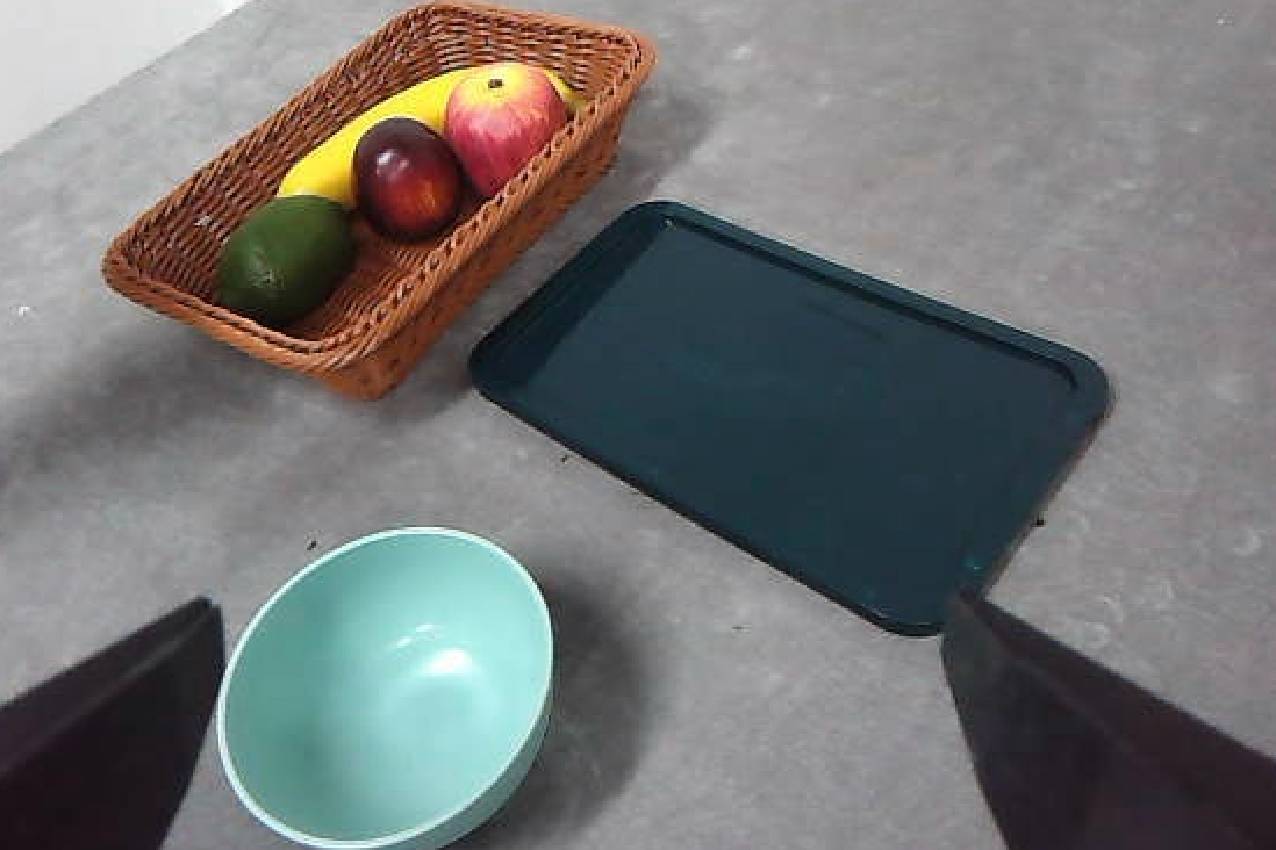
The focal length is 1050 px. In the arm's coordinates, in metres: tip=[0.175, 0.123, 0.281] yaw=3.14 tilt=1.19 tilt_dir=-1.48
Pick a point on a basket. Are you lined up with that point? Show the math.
Basket: pixel (519, 207)
Spot straight below the gripper: below the image
Gap right in the image ≈ -0.075 m
Gap up in the image ≈ 0.379 m
Image right, in the arm's axes = (cos(yaw), sin(yaw)) = (cos(3.14), sin(3.14)) = (-1.000, 0.002)
Image up, in the arm's axes = (-sin(yaw), cos(yaw)) = (-0.002, -1.000)
Move = gap right × image right + gap up × image up = -0.075 × (-1.000, 0.002) + 0.379 × (-0.002, -1.000) = (0.074, -0.379) m
New position = tip + move = (0.175, 0.123) + (0.074, -0.379) = (0.249, -0.256) m
Distance to move = √(0.074² + (-0.379)²) = 0.386 m
Lined up (within 0.02 m)? 0.386 ≥ 0.02, so no
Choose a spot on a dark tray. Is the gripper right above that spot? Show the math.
Dark tray: pixel (786, 405)
Spot straight below the gripper: below the image
Gap right in the image ≈ 0.042 m
Gap up in the image ≈ 0.271 m
Image right, in the arm's axes = (cos(yaw), sin(yaw)) = (cos(3.14), sin(3.14)) = (-1.000, 0.002)
Image up, in the arm's axes = (-sin(yaw), cos(yaw)) = (-0.002, -1.000)
Move = gap right × image right + gap up × image up = 0.042 × (-1.000, 0.002) + 0.271 × (-0.002, -1.000) = (-0.043, -0.271) m
New position = tip + move = (0.175, 0.123) + (-0.043, -0.271) = (0.132, -0.148) m
Distance to move = √((-0.043)² + (-0.271)²) = 0.274 m
Lined up (within 0.02 m)? 0.274 ≥ 0.02, so no
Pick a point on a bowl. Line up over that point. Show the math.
Bowl: pixel (386, 690)
Spot straight below the gripper: below the image
Gap right in the image ≈ -0.130 m
Gap up in the image ≈ 0.143 m
Image right, in the arm's axes = (cos(yaw), sin(yaw)) = (cos(3.14), sin(3.14)) = (-1.000, 0.002)
Image up, in the arm's axes = (-sin(yaw), cos(yaw)) = (-0.002, -1.000)
Move = gap right × image right + gap up × image up = -0.130 × (-1.000, 0.002) + 0.143 × (-0.002, -1.000) = (0.130, -0.143) m
New position = tip + move = (0.175, 0.123) + (0.130, -0.143) = (0.305, -0.020) m
Distance to move = √(0.130² + (-0.143)²) = 0.193 m
Lined up before moving (within 0.02 m)? 0.193 ≥ 0.02, so no
